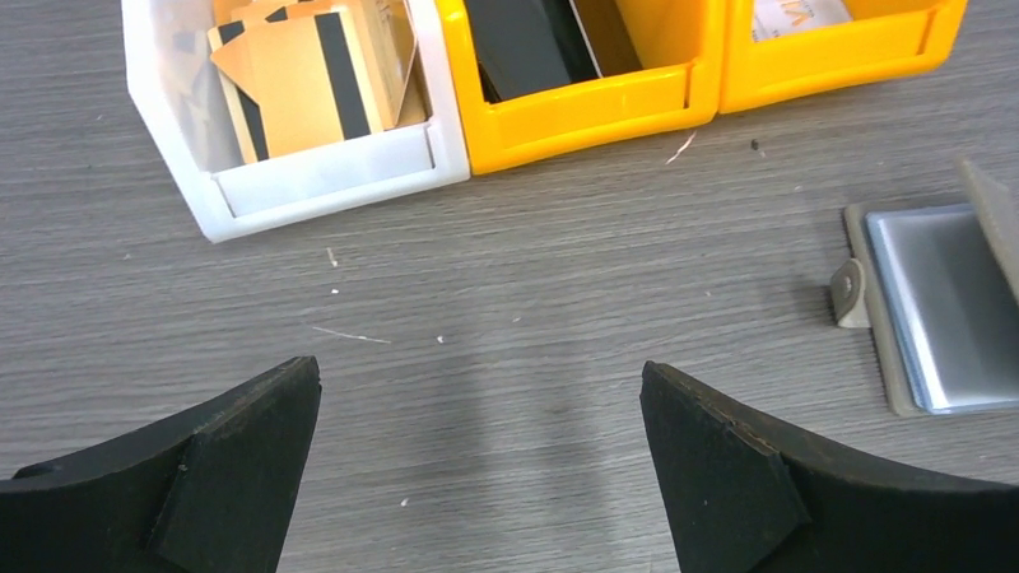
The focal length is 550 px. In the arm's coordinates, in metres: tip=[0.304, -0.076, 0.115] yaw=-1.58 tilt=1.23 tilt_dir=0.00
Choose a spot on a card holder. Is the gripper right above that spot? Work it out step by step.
Card holder: at (894, 369)
Going straight down, the gripper lands at: (482, 427)
Gap right in the picture: about 0.189 m
Gap up in the picture: about 0.025 m
Picture right, in the arm's axes = (cos(yaw), sin(yaw)) = (cos(-1.58), sin(-1.58)) = (-0.009, -1.000)
Picture up, in the arm's axes = (-sin(yaw), cos(yaw)) = (1.000, -0.009)
Move = gap right * picture right + gap up * picture up = 0.189 * (-0.009, -1.000) + 0.025 * (1.000, -0.009) = (0.023, -0.189) m
New position = tip + move = (0.304, -0.076) + (0.023, -0.189) = (0.327, -0.265) m
Distance to move = sqrt(0.023^2 + (-0.189)^2) = 0.190 m
Lined up (within 0.02 m)? 0.190 >= 0.02, so no
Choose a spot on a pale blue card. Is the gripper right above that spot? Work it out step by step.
Pale blue card: at (955, 307)
Going straight down, the gripper lands at: (482, 427)
Gap right in the picture: about 0.213 m
Gap up in the picture: about 0.050 m
Picture right, in the arm's axes = (cos(yaw), sin(yaw)) = (cos(-1.58), sin(-1.58)) = (-0.009, -1.000)
Picture up, in the arm's axes = (-sin(yaw), cos(yaw)) = (1.000, -0.009)
Move = gap right * picture right + gap up * picture up = 0.213 * (-0.009, -1.000) + 0.050 * (1.000, -0.009) = (0.048, -0.213) m
New position = tip + move = (0.304, -0.076) + (0.048, -0.213) = (0.352, -0.289) m
Distance to move = sqrt(0.048^2 + (-0.213)^2) = 0.218 m
Lined up (within 0.02 m)? 0.218 >= 0.02, so no
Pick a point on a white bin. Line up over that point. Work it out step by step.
White bin: at (333, 185)
Going straight down, the gripper lands at: (482, 427)
Gap right in the picture: about -0.065 m
Gap up in the picture: about 0.098 m
Picture right, in the arm's axes = (cos(yaw), sin(yaw)) = (cos(-1.58), sin(-1.58)) = (-0.009, -1.000)
Picture up, in the arm's axes = (-sin(yaw), cos(yaw)) = (1.000, -0.009)
Move = gap right * picture right + gap up * picture up = -0.065 * (-0.009, -1.000) + 0.098 * (1.000, -0.009) = (0.099, 0.064) m
New position = tip + move = (0.304, -0.076) + (0.099, 0.064) = (0.403, -0.012) m
Distance to move = sqrt(0.099^2 + 0.064^2) = 0.118 m
Lined up already (within 0.02 m)? 0.118 >= 0.02, so no
